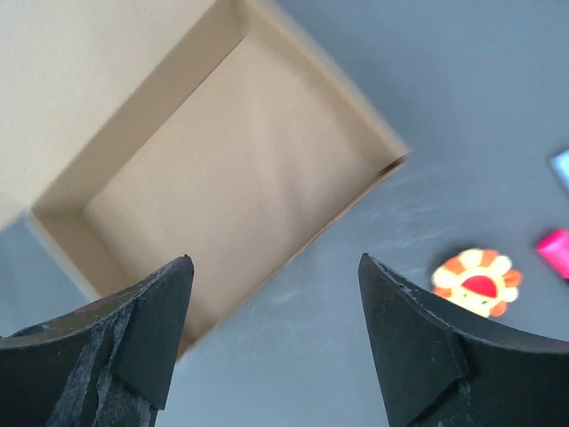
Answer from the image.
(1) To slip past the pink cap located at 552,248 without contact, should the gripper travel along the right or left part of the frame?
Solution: left
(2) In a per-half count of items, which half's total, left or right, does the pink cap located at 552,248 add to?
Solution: right
